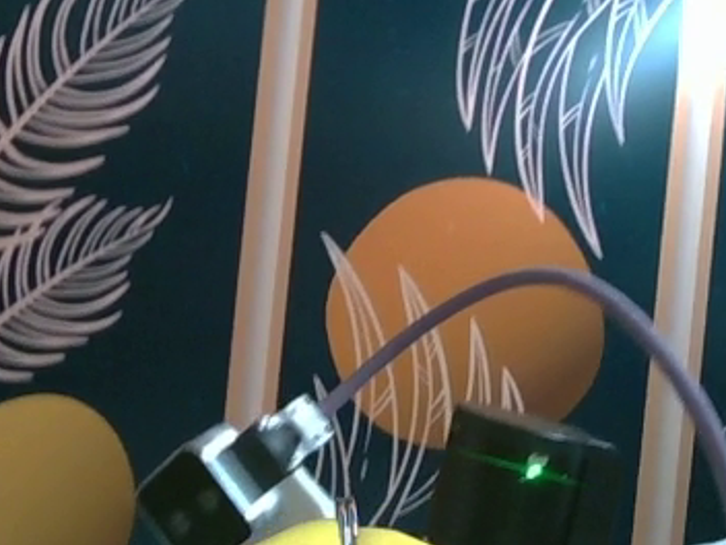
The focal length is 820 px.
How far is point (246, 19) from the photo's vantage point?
0.681 meters

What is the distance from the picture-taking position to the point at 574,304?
27.26 inches

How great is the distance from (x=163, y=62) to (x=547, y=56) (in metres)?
0.322

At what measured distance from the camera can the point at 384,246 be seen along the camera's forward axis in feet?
2.252

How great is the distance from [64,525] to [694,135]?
0.624 m

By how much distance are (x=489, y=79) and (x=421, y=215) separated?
0.128 metres

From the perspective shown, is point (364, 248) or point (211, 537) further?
point (364, 248)

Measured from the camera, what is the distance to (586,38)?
2.265 feet

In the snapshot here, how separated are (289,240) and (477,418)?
374 mm

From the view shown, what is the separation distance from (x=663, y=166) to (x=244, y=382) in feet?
1.299

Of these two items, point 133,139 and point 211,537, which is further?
point 133,139

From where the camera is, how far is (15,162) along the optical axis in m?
0.676

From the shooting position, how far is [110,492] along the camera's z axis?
680 mm

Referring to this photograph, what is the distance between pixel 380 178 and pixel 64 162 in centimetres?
26.6

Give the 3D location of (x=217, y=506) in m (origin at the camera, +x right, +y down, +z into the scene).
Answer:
(-0.053, 0.085, 0.294)

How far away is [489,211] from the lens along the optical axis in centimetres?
68.9

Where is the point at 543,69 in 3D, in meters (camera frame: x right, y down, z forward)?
(0.151, -0.170, 0.689)

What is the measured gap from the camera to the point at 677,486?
2.281ft

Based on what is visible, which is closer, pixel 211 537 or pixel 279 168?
pixel 211 537

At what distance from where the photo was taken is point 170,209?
68.0 cm

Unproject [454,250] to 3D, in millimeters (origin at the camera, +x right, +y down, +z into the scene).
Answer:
(76, -18, 688)
